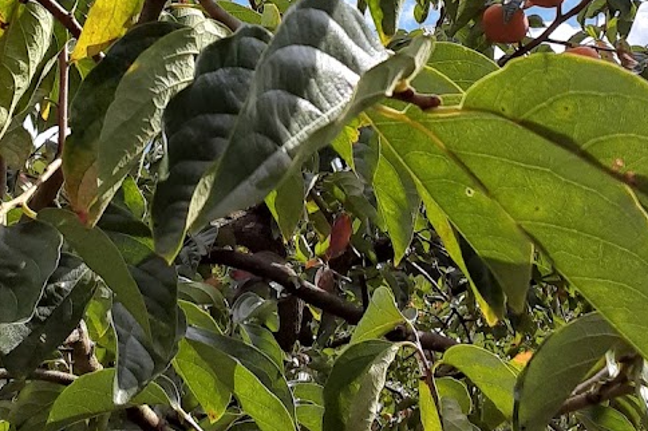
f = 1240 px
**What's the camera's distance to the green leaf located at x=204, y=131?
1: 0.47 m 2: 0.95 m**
1

